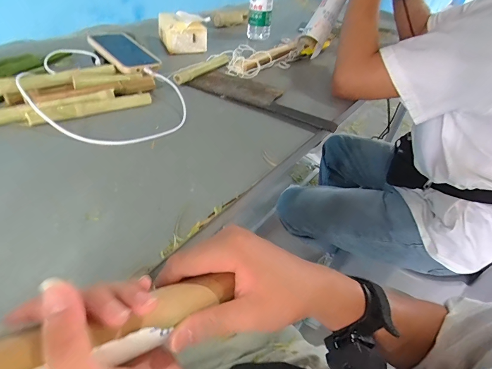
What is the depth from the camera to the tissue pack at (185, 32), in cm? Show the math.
Edges: (158, 33), (207, 33)
Real size across the view ≈ 11.9 cm
Size in the image = 207 − 158 = 49 px
Focal length ≈ 300 px
Distance from the camera = focal length × real size ÷ size in the image = 300 × 11.9 ÷ 49 = 72.9 cm
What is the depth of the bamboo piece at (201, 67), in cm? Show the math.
Edges: (173, 80), (228, 56)
Real size across the view ≈ 12.4 cm
Size in the image = √((228 − 173)² + (80 − 56)²) = 60 px
Distance from the camera = focal length × real size ÷ size in the image = 300 × 12.4 ÷ 60 = 62.0 cm
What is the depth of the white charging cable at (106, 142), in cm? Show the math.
Edges: (14, 77), (184, 123)
Real size across the view ≈ 29.8 cm
Size in the image = √((184 − 14)² + (123 − 77)²) = 176 px
Distance from the camera = focal length × real size ÷ size in the image = 300 × 29.8 ÷ 176 = 50.8 cm
